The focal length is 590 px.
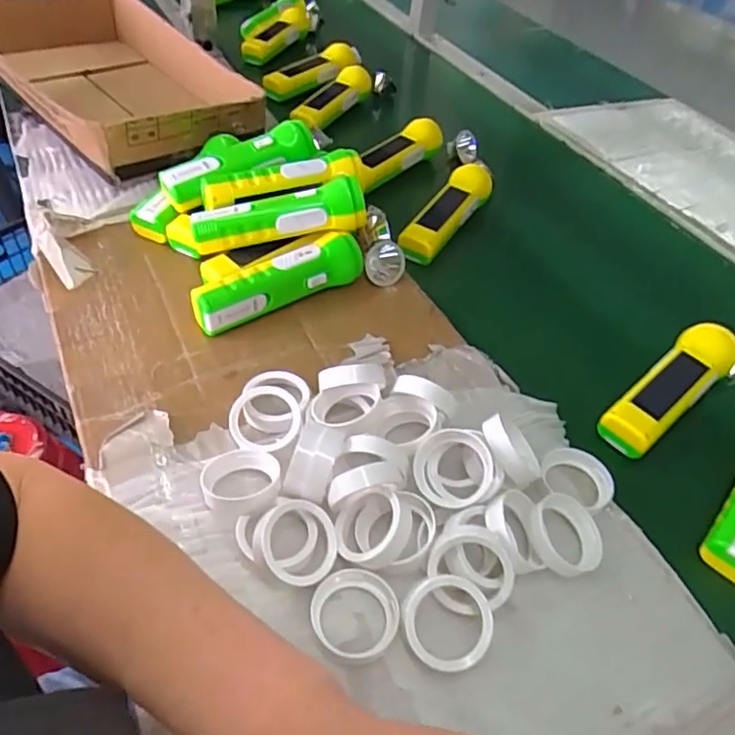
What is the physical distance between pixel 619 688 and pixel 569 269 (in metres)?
0.496

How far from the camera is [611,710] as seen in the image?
33.8 centimetres

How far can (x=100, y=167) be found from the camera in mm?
613

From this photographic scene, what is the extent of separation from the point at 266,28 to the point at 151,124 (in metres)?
0.368

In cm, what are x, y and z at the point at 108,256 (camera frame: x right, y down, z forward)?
(-25.2, -10.8, 57.7)

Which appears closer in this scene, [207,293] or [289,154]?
[207,293]

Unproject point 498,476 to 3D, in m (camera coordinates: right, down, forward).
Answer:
(0.088, 0.073, 0.397)

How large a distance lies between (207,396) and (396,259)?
0.716ft

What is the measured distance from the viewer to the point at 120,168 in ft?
1.989

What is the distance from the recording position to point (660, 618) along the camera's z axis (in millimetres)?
368

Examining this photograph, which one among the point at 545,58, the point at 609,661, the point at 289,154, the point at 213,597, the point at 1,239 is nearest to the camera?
the point at 213,597

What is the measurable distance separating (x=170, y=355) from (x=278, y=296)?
0.350 feet

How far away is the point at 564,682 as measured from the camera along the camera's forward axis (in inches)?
13.71

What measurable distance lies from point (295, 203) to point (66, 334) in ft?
0.743

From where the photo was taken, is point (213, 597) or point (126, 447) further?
point (126, 447)

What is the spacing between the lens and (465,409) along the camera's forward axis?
1.551 ft

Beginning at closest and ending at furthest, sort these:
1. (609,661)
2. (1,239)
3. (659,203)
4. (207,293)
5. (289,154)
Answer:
1. (609,661)
2. (207,293)
3. (289,154)
4. (659,203)
5. (1,239)

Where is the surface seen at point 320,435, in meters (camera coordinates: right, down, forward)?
(-0.031, 0.045, 0.394)

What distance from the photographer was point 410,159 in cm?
69.5

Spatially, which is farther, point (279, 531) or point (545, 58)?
point (545, 58)

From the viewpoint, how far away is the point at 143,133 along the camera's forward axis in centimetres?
59.1

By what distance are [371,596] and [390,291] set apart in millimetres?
294

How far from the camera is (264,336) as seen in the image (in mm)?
524
